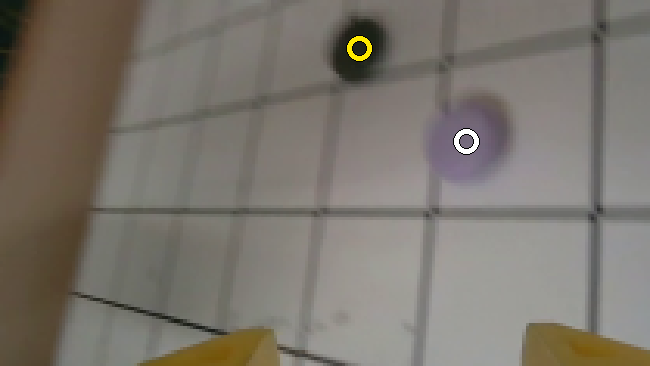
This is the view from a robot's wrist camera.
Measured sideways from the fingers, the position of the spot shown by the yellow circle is 2.4 centimeters to the left.
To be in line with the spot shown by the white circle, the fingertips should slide 4.1 centimeters to the right.
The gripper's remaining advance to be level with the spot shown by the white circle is 20.4 centimeters.
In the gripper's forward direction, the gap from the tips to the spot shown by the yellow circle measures 30.7 centimeters.
